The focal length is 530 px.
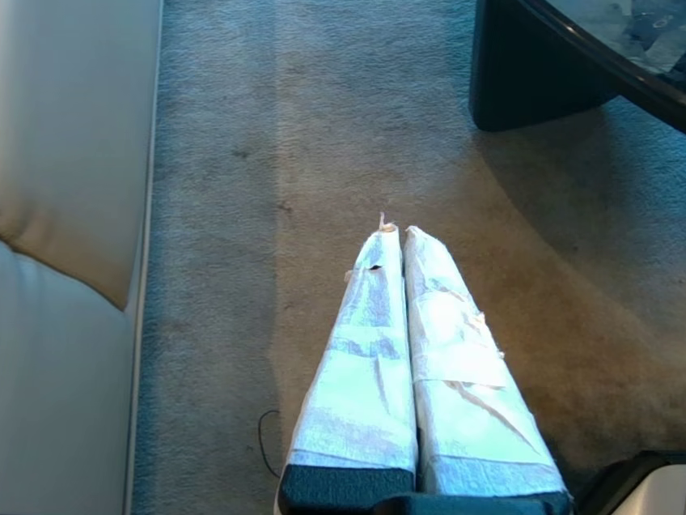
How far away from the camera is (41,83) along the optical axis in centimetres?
37.2

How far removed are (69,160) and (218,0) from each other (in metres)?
0.603

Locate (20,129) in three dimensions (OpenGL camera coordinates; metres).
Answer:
(-0.211, 0.083, -0.344)

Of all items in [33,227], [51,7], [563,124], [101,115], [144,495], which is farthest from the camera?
[563,124]

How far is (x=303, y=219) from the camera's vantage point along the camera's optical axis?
743 mm

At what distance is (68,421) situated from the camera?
381 mm

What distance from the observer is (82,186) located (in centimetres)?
41.5

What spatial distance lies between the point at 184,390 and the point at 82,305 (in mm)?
280

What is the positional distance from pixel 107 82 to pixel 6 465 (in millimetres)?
325

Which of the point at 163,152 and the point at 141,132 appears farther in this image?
the point at 163,152

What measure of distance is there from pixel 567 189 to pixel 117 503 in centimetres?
67.3

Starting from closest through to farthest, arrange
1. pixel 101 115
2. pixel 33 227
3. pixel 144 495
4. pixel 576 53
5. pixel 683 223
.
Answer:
pixel 576 53 < pixel 33 227 < pixel 101 115 < pixel 144 495 < pixel 683 223

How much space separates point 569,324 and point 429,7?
21.82 inches

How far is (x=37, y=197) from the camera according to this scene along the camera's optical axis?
359mm

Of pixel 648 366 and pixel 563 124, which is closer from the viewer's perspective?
pixel 648 366

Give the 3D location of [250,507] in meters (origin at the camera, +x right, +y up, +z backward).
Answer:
(-0.112, -0.300, -0.618)

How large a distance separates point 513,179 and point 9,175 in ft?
2.044

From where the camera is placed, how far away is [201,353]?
682 millimetres

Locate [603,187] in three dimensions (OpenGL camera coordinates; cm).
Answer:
(37.4, 10.0, -74.4)

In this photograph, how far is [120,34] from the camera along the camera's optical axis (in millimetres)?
505

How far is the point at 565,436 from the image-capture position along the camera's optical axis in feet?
2.070

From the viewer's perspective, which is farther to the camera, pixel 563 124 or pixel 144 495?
pixel 563 124

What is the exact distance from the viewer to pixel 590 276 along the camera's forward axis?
0.699 meters
